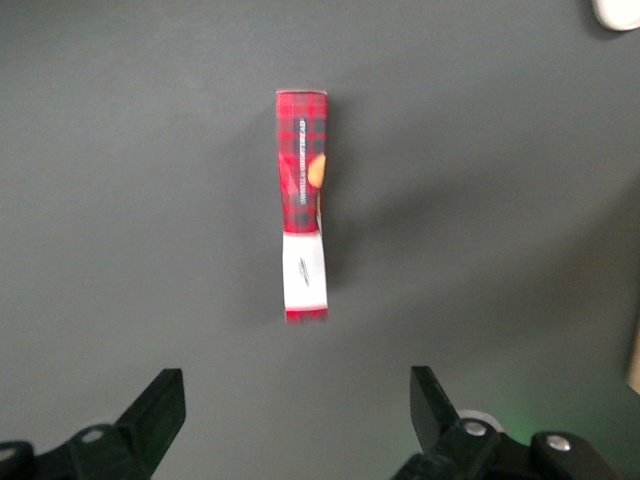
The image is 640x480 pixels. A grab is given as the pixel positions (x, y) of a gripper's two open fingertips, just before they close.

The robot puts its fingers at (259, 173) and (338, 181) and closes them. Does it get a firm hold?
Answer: Yes

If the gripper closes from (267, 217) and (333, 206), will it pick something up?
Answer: Yes

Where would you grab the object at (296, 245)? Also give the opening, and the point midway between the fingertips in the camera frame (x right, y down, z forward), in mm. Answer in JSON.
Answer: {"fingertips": [[271, 208], [328, 207]], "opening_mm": 55, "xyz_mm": [-22, -36, 372]}

